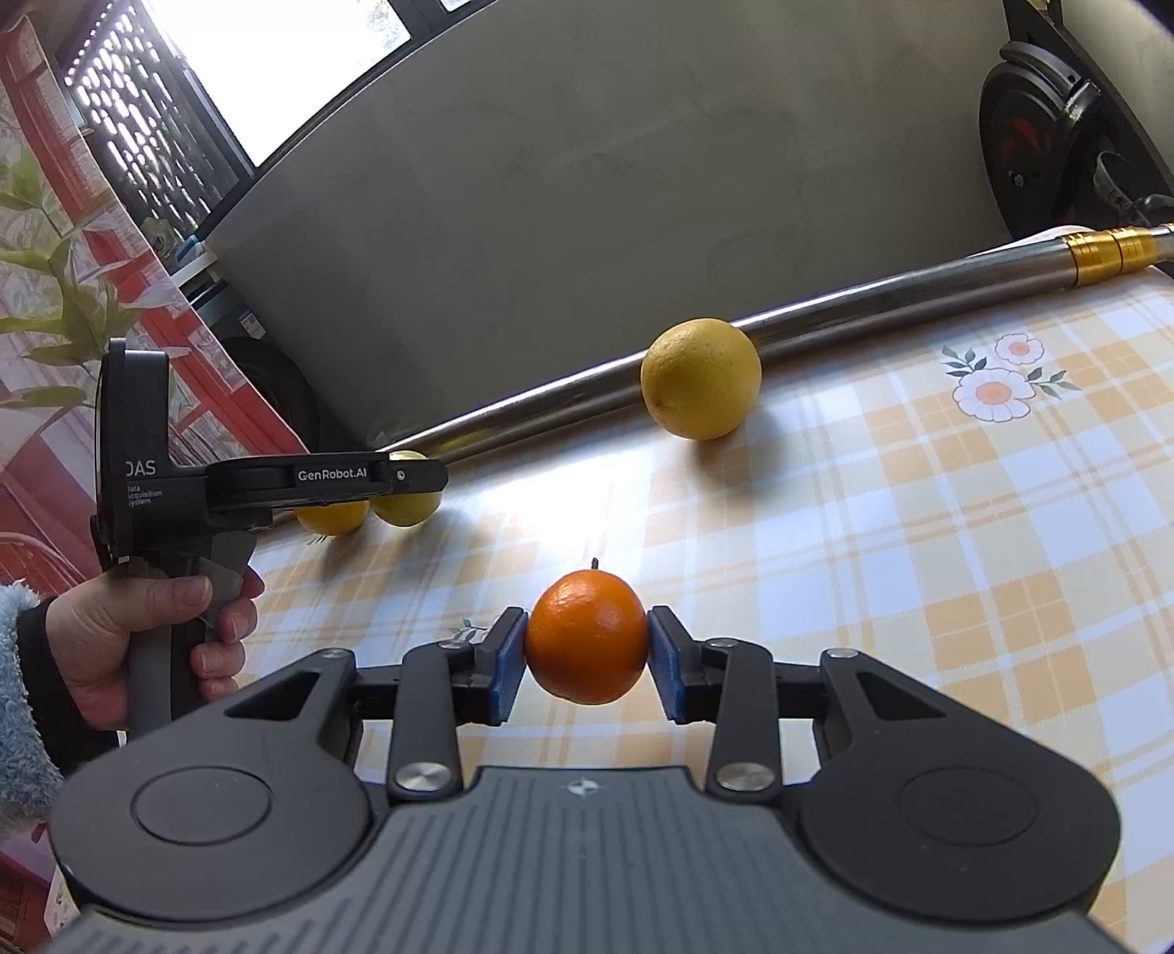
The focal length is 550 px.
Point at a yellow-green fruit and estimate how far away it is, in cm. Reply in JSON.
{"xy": [703, 369], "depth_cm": 22.8}
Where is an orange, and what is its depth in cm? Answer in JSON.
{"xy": [588, 630], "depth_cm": 12.4}
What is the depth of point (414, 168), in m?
1.13
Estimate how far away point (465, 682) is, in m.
0.09
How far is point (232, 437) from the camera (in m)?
0.87
